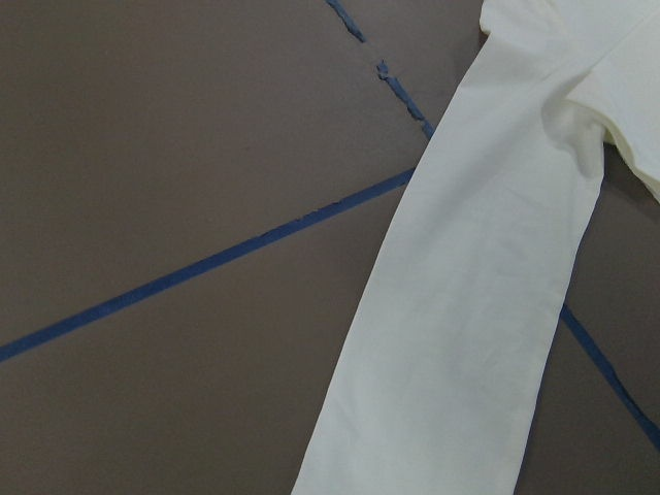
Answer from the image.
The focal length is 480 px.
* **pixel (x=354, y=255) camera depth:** 0.349 metres
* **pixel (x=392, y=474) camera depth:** 0.288 metres
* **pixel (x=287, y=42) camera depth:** 0.434 metres
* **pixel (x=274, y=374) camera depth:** 0.310 metres
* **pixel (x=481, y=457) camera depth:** 0.294 metres
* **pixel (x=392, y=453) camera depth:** 0.293 metres
